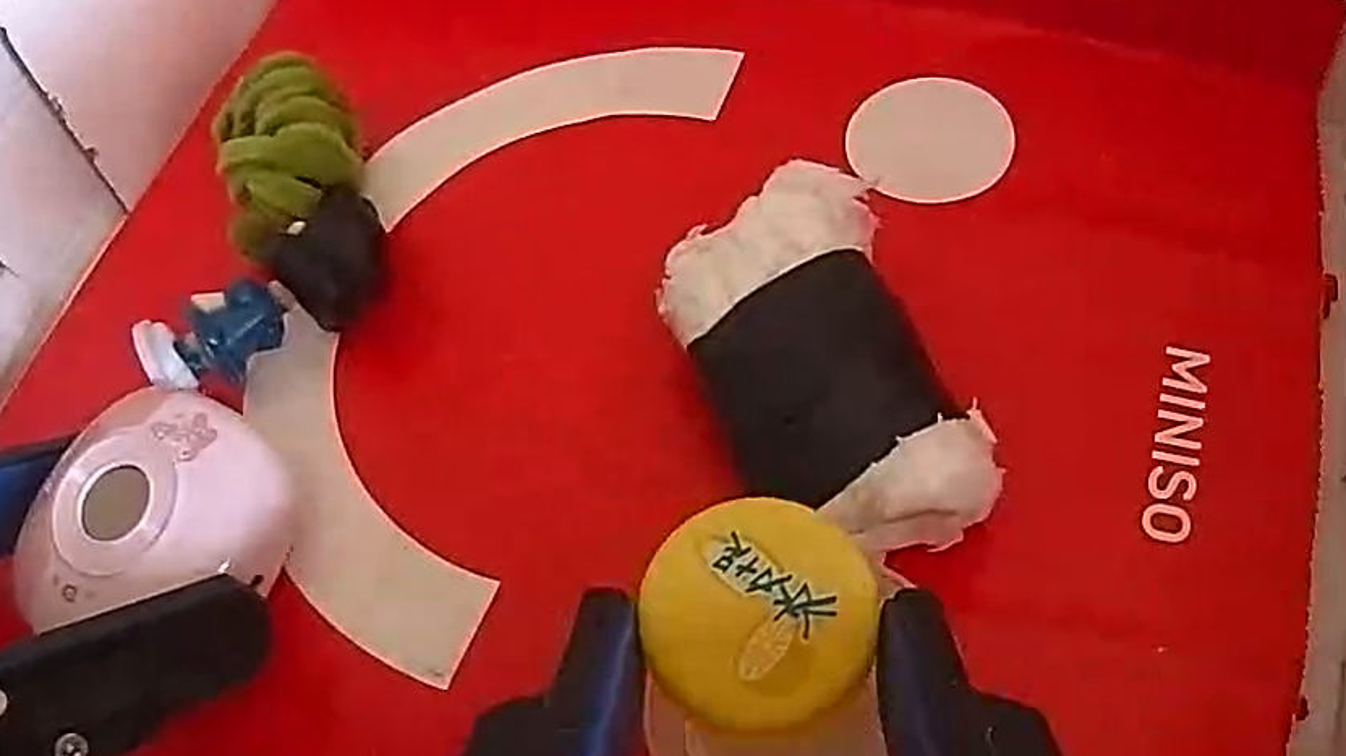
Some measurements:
Q1. how wide would u say the sushi roll at (828, 397) is
a. 1.8 inches
b. 1.2 inches
A1. b

Q2. Camera distance of the sushi roll at (828, 397)?
a. 19.7 inches
b. 5.5 inches
c. 10.4 inches
A2. b

Q3. What distance is the yellow cap at (757, 609) from the camera at?
a. 4.6 inches
b. 11.4 inches
c. 7.2 inches
A3. a

Q4. width of the yellow cap at (757, 609)?
a. 1.1 inches
b. 0.6 inches
A4. a

